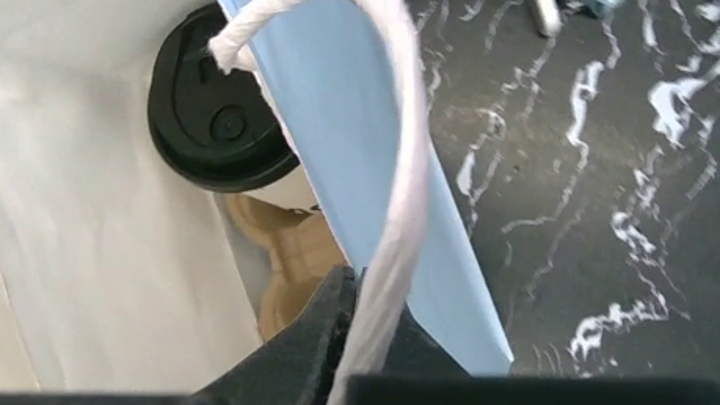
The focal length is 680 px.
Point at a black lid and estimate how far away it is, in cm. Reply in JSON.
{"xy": [218, 137], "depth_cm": 27.1}
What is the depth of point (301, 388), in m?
0.080
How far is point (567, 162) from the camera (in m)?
0.421
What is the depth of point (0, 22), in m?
0.227
